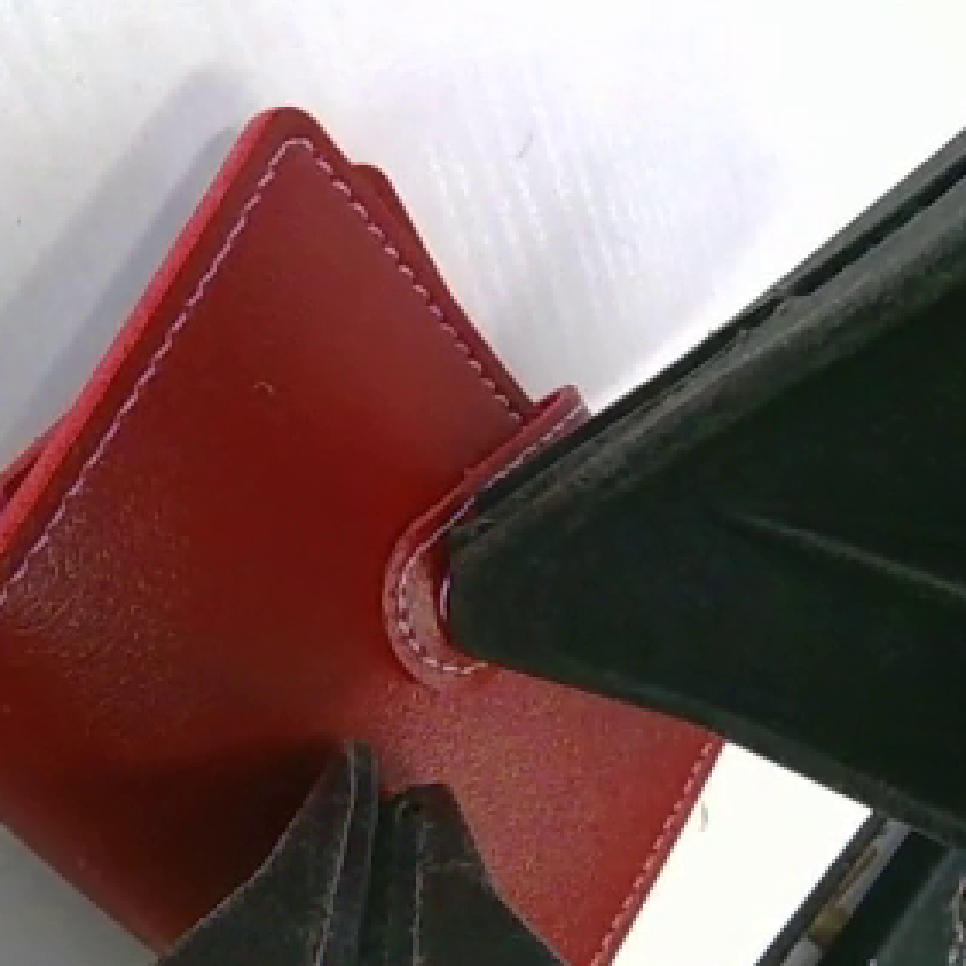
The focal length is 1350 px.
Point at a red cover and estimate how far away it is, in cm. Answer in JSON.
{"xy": [132, 648], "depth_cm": 12.6}
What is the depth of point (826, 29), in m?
0.211
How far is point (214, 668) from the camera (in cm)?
13.3
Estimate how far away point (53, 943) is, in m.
0.139
